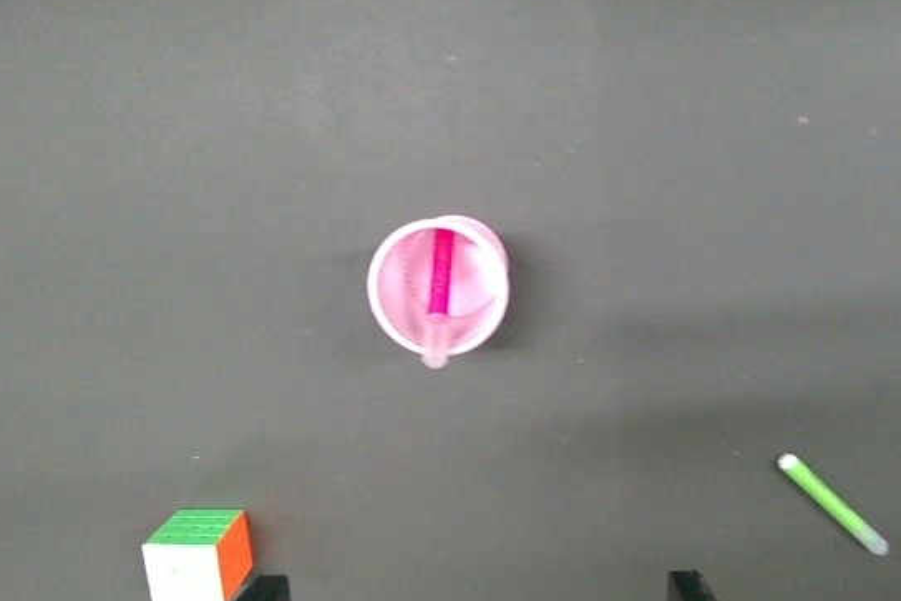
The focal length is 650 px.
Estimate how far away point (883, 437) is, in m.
0.55
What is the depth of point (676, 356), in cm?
52.9
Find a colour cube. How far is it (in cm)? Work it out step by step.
Pixel: (199, 557)
Edges: (143, 558), (254, 558)
Span in the image = 254 - 143 = 111 px
Real span: about 9.0 cm
Depth = focal length * real span / span in the image = 650 * 9.0 / 111 = 52.7 cm
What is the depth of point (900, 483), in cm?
56.1
